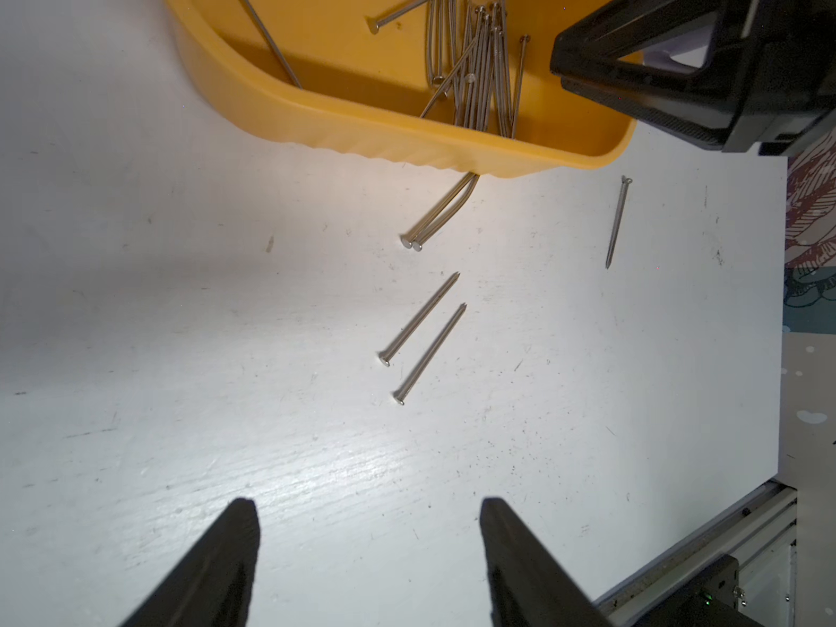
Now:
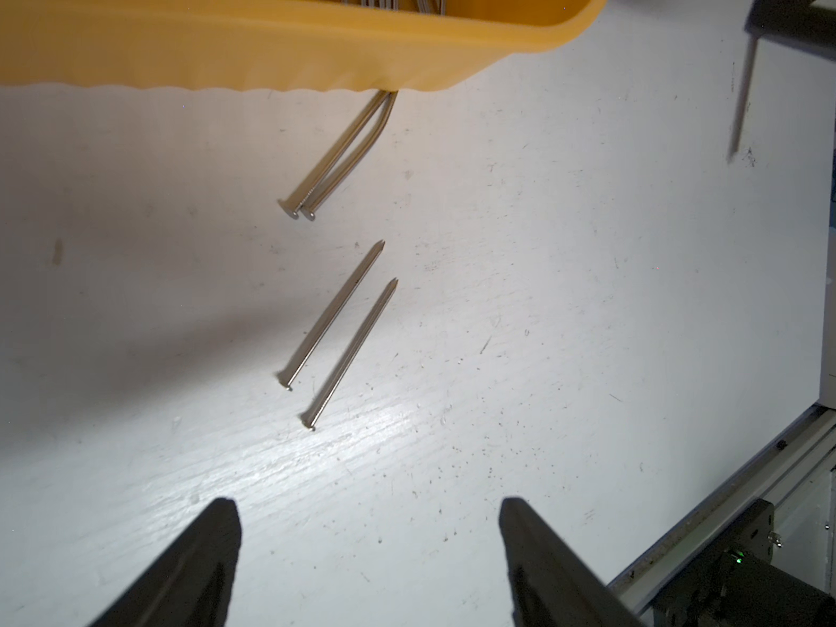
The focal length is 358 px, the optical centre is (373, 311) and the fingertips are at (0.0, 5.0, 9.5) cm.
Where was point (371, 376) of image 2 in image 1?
[440, 371]
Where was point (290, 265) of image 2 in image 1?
[399, 279]
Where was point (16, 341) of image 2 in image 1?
[236, 298]
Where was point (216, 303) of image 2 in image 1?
[351, 296]
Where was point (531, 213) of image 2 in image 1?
[557, 271]
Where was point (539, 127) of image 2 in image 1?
[568, 212]
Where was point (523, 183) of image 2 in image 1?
[554, 249]
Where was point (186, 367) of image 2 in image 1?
[326, 337]
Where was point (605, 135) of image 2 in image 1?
[613, 224]
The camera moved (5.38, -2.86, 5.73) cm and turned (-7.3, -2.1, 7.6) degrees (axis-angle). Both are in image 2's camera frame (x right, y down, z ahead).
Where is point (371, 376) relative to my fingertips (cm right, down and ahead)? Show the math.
Match in image 1: (440, 371)
Lens distortion: small
Corrected for the turn = (440, 371) rotated by (7.3, 2.1, -7.6) degrees = (457, 315)
Disparity in x = 457 - 371 = 86 px
Pixels from centre = 457 - 373 = 84 px
Depth = (focal length · move right - pixels from centre · move ahead) / disparity = (358 · 5.38 - 84 · 5.73) / 86 = (1926.04 - 481.32) / 86 = 1444.72 / 86 = 16.8 cm
Right of the camera ≈ -0.1 cm
Down from the camera ≈ 2.9 cm
Offset = (right, down, depth) - fingertips = (-0.1, 2.9, 16.8) - (0.0, 5.0, 9.5) = (-0.1, -2.1, 7.3) cm
Would closing now pinch that exact spot? no
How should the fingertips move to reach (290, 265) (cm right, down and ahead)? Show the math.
Match in image 1: (399, 279)
Lens distortion: small
Corrected for the turn = (399, 279) rotated by (7.3, 2.1, -7.6) degrees = (405, 228)
Disparity in x = 405 - 290 = 115 px
Pixels from centre = 405 - 373 = 32 px
Depth = (focal length · move right - pixels from centre · move ahead) / disparity = (358 · 5.38 - 32 · 5.73) / 115 = (1926.04 - 183.36) / 115 = 1742.68 / 115 = 15.2 cm
Right of the camera ≈ -3.5 cm
Down from the camera ≈ -1.8 cm
Offset = (right, down, depth) - fingertips = (-3.5, -1.8, 15.2) - (0.0, 5.0, 9.5) = (-3.5, -6.8, 5.7) cm
Would closing now pinch that exact spot? no
